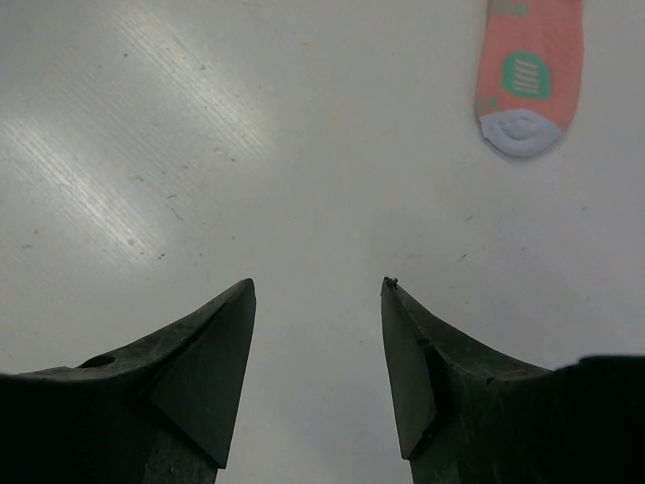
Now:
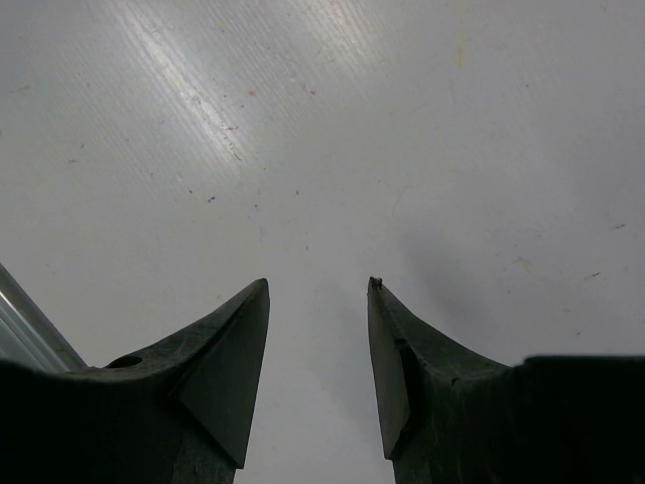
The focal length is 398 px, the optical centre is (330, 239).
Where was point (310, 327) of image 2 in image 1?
[264, 348]
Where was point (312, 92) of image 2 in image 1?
[233, 159]
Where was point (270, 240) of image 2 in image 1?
[217, 281]
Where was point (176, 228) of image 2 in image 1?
[132, 288]
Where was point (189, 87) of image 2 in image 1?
[131, 169]
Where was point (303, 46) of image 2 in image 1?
[221, 128]
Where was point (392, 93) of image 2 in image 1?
[293, 152]
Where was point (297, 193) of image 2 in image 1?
[234, 238]
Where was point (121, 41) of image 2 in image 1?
[67, 142]
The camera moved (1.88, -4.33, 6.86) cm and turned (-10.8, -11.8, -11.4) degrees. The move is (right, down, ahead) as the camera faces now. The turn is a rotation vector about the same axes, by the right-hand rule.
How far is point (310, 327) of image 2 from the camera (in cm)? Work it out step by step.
Same point in image 1: (264, 348)
Lens distortion: small
Corrected for the turn = (264, 348) rotated by (10.8, 11.8, 11.4) degrees = (335, 263)
Shift in y = 263 - 327 = -64 px
Pixels from centre = 263 - 239 = 24 px
Depth = (focal length * move down - pixels from centre * move ahead) / shift = (398 * (-4.33) - 24 * 6.86) / (-64) = (-1723.34 - 164.64) / (-64) = -1887.98 / (-64) = 29.5 cm
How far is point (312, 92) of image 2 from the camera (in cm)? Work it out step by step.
Same point in image 1: (233, 159)
Lens distortion: small
Corrected for the turn = (233, 159) rotated by (10.8, 11.8, 11.4) degrees = (339, 70)
Shift in x = 339 - 312 = 27 px
Pixels from centre = 339 - 330 = 9 px
Depth = (focal length * move right - pixels from centre * move ahead) / shift = (398 * 1.88 - 9 * 6.86) / 27 = (748.24 - 61.74) / 27 = 686.5 / 27 = 25.4 cm
